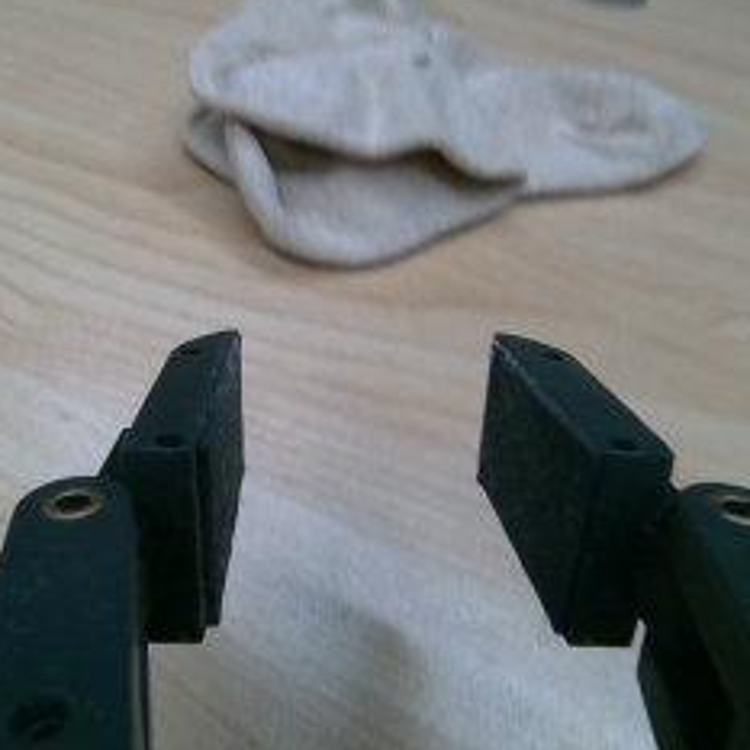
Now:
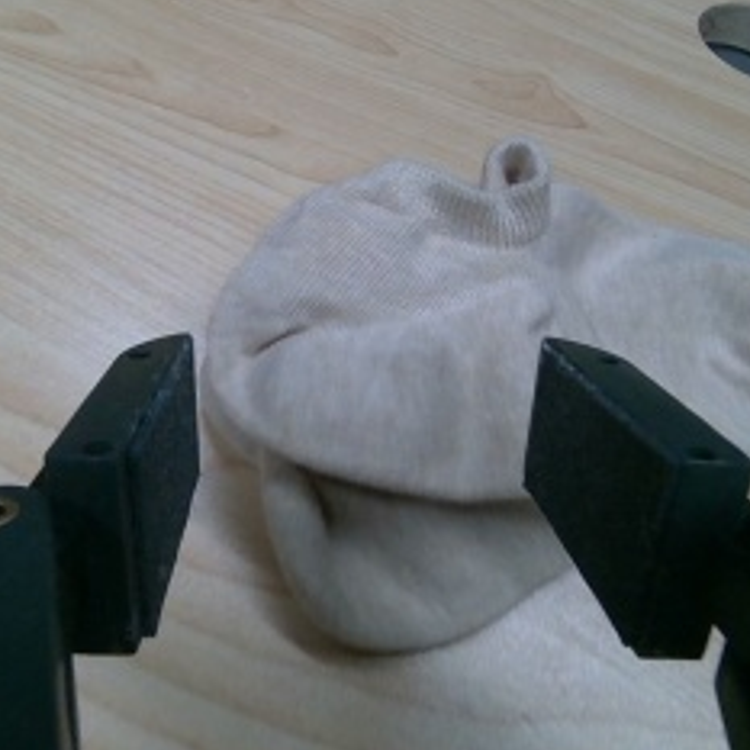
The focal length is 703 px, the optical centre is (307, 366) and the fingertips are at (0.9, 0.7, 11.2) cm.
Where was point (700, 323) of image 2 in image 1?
[549, 110]
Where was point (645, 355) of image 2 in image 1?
[507, 123]
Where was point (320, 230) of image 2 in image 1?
[264, 4]
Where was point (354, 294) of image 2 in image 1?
[288, 40]
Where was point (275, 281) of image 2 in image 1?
[231, 30]
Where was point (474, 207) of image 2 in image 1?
out of view
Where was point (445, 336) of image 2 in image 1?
[354, 65]
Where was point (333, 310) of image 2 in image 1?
[272, 49]
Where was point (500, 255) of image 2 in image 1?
[390, 28]
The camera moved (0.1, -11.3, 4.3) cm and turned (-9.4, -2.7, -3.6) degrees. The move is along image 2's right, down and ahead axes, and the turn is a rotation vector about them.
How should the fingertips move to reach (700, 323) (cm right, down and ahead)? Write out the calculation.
Same point in image 1: (549, 110)
Lens distortion: small
With the camera's turn undone = (549, 110) rotated by (9.4, 2.7, 3.6) degrees = (628, -18)
Disparity in y = -18 - 323 = -341 px
Pixels from centre = -18 - 366 = -384 px
Depth = (focal length * move down - pixels from centre * move ahead) / disparity = (703 * (-11.3) - (-384) * 4.3) / (-341) = (-7943.9 - (-1651.2)) / (-341) = -6292.7 / (-341) = 18.5 cm
Right of the camera = (x - centre x) * depth / focal length = (700 - 307) * 18.5 / 703 = 10.3 cm
Down from the camera = (y - centre y) * depth / focal length = (323 - 366) * 18.5 / 703 = -1.1 cm
From the fingertips = (right, down, depth) - fingertips = (10.3, -1.1, 18.5) - (0.9, 0.7, 11.2) = (9.4, -1.8, 7.3) cm
Between the fingers? no
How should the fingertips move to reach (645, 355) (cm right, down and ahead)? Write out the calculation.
Same point in image 1: (507, 123)
Lens distortion: small
With the camera's turn undone = (507, 123) rotated by (9.4, 2.7, 3.6) degrees = (580, -5)
Disparity in y = -5 - 355 = -360 px
Pixels from centre = -5 - 366 = -371 px
Depth = (focal length * move down - pixels from centre * move ahead) / disparity = (703 * (-11.3) - (-371) * 4.3) / (-360) = (-7943.9 - (-1595.3)) / (-360) = -6348.6 / (-360) = 17.6 cm
Right of the camera = (x - centre x) * depth / focal length = (645 - 307) * 17.6 / 703 = 8.5 cm
Down from the camera = (y - centre y) * depth / focal length = (355 - 366) * 17.6 / 703 = -0.3 cm
From the fingertips = (right, down, depth) - fingertips = (8.5, -0.3, 17.6) - (0.9, 0.7, 11.2) = (7.6, -1.0, 6.4) cm
Between the fingers? no
